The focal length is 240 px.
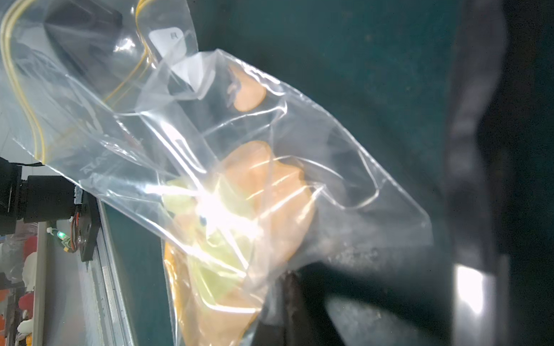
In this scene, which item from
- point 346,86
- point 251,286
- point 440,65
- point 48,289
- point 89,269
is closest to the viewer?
point 440,65

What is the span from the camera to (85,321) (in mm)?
341

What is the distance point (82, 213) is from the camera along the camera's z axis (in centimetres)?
35.5

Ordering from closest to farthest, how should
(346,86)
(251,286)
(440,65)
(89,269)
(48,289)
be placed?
(440,65), (346,86), (251,286), (89,269), (48,289)

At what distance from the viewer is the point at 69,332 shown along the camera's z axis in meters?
0.409

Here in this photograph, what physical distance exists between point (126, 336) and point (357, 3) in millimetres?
301

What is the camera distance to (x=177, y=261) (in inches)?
5.99

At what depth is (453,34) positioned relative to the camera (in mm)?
63

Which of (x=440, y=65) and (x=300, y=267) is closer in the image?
(x=440, y=65)

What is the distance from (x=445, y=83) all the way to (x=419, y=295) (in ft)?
0.189

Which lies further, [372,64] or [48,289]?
[48,289]

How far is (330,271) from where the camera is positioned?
0.093 meters

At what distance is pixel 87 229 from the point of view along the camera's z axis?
335mm

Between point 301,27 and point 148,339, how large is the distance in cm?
23.7

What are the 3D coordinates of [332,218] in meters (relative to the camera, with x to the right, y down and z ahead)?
(0.021, 0.016, 0.093)

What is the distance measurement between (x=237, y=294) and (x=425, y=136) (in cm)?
10.5

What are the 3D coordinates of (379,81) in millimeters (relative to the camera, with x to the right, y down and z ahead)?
(34, -29, 78)

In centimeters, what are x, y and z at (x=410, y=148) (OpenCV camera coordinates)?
(4.1, -0.7, 7.2)

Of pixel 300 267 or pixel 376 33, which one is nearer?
pixel 376 33

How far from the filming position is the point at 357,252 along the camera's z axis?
0.086 meters

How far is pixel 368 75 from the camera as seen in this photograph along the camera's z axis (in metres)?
0.080

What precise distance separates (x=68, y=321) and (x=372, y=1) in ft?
1.906

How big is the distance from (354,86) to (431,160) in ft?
0.114
